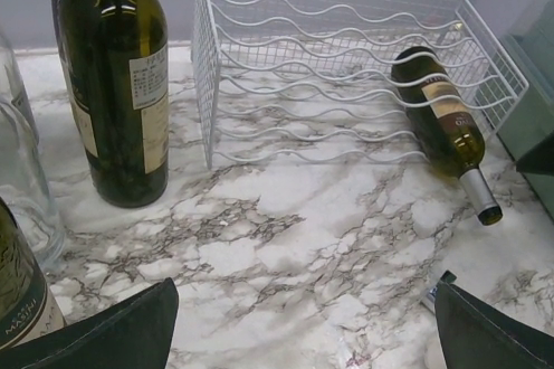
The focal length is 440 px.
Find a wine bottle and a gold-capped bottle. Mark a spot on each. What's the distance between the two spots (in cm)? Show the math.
Wine bottle: pixel (447, 131), depth ~ 56.2 cm
Gold-capped bottle: pixel (10, 304), depth ~ 22.2 cm
Gap in the image plane ~ 36.1 cm
Depth gap = 56.2 - 22.2 = 34.0 cm
Straight-line distance = sqrt(gap in the image plane**2 + depth gap**2) = sqrt(36.1**2 + 34.0**2) = 49.6 cm
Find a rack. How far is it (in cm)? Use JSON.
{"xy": [297, 43], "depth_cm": 66.7}
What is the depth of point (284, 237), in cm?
48.2
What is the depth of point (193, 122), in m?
0.541
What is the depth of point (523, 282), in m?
0.544
